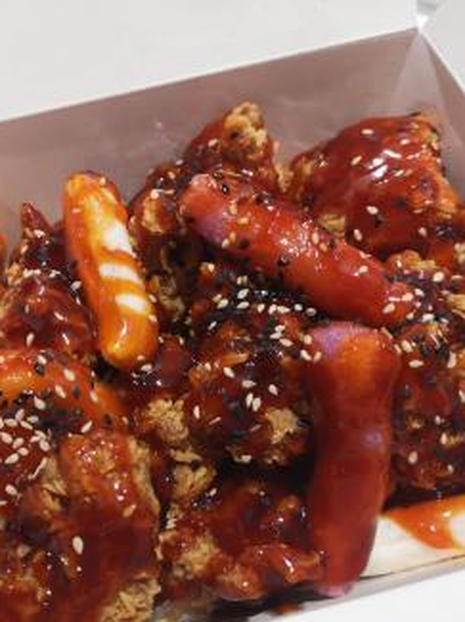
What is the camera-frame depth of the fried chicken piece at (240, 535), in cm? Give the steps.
Edges: (162, 555), (318, 555)
Actual size parallel to the image plane ≈ 4.2 cm
Size in the image = 318 − 162 = 156 px
Focal length ≈ 670 px
Distance = focal length × actual size / size in the image = 670 × 4.2 / 156 = 18.0 cm
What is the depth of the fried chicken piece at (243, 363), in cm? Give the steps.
Edges: (246, 272), (234, 461)
Actual size parallel to the image plane ≈ 5.7 cm
Size in the image = √((246 − 234)² + (461 − 272)²) = 189 px
Distance = focal length × actual size / size in the image = 670 × 5.7 / 189 = 20.2 cm
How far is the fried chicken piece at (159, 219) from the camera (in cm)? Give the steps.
Edges: (266, 124), (147, 276)
Actual size parallel to the image plane ≈ 6.6 cm
Size in the image = √((266 − 147)² + (276 − 124)²) = 193 px
Distance = focal length × actual size / size in the image = 670 × 6.6 / 193 = 22.9 cm
